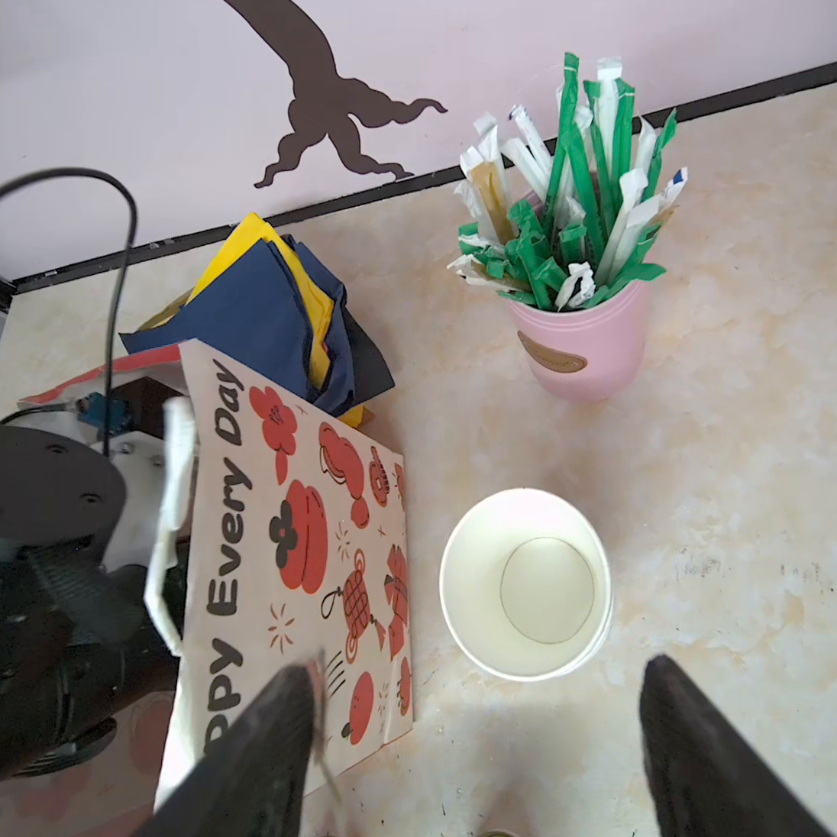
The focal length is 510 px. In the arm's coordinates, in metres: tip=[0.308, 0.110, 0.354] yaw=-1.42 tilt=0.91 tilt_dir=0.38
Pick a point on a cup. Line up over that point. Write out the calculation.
Cup: at (528, 599)
Where the gripper would land: (571, 652)
Error right in the image ≈ -0.033 m
Error up in the image ≈ 0.027 m
Image right, in the arm's axes = (cos(yaw), sin(yaw)) = (cos(-1.42), sin(-1.42)) = (0.150, -0.989)
Image up, in the arm's axes = (-sin(yaw), cos(yaw)) = (0.989, 0.150)
Move = error right × image right + error up × image up = -0.033 × (0.150, -0.989) + 0.027 × (0.989, 0.150) = (0.022, 0.037) m
Goal = tip + move = (0.308, 0.110) + (0.022, 0.037) = (0.330, 0.147) m
Length of the move = √(0.022² + 0.037²) = 0.043 m
Already lined up (within 0.02 m)? 0.043 ≥ 0.02, so no
